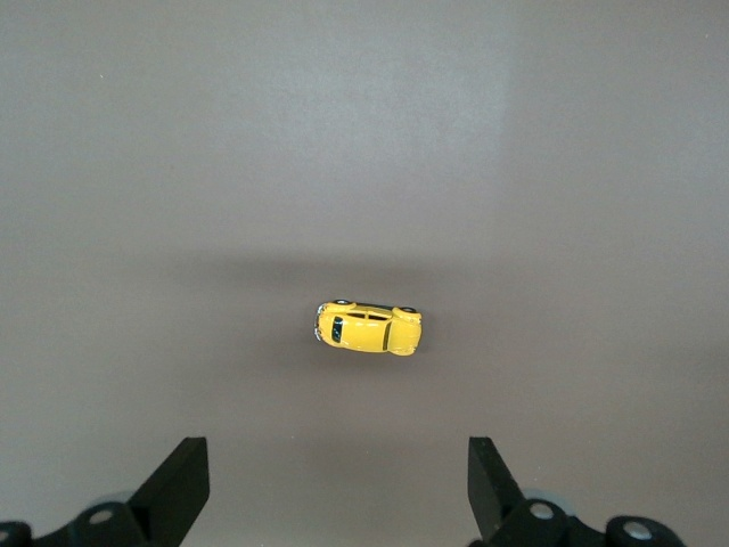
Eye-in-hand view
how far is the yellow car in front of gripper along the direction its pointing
27.0 centimetres
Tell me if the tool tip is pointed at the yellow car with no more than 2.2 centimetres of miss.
Yes
